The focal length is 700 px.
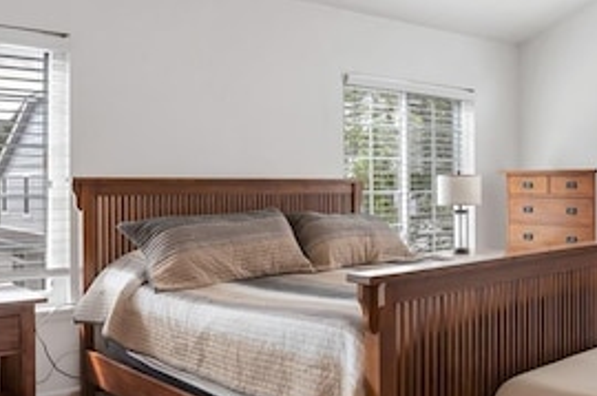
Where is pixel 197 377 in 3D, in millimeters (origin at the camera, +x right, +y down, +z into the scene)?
(-404, 734, 2924)

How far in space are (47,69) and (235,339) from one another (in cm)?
214

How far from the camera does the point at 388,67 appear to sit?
550 centimetres

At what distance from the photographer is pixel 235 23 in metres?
4.63

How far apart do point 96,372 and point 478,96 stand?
4.02m

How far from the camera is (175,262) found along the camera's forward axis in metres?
3.45

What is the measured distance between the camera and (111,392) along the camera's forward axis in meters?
3.67

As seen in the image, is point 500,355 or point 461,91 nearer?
point 500,355

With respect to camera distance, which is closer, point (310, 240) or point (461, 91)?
point (310, 240)

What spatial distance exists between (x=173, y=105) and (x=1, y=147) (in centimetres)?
100

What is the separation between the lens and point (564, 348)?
2949 mm

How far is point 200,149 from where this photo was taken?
14.7 ft

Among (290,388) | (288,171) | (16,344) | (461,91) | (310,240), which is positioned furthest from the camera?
(461,91)

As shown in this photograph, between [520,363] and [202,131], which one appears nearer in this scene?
[520,363]

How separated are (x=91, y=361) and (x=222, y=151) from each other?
4.96 ft

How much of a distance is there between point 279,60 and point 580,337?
9.17 feet

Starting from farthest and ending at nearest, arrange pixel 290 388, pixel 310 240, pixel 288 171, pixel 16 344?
1. pixel 288 171
2. pixel 310 240
3. pixel 16 344
4. pixel 290 388

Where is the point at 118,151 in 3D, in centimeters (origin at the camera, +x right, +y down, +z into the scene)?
(-103, -27, 414)

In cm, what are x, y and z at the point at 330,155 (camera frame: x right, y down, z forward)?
(25, -31, 515)

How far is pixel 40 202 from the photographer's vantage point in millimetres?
3985

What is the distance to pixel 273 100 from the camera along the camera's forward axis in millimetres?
4829

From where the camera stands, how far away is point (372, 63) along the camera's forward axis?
5.41 meters

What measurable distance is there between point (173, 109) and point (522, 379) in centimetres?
276
